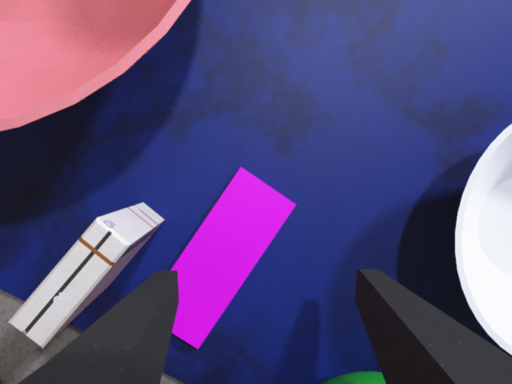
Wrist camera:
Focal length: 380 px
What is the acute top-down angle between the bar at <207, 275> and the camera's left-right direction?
56°

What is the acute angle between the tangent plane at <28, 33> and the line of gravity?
78°

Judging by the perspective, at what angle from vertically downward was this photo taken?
5°

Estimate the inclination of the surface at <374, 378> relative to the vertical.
8°

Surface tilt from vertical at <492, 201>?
90°

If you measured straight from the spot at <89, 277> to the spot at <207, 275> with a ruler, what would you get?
2.5 inches

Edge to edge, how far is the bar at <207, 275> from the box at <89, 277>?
0.6 inches

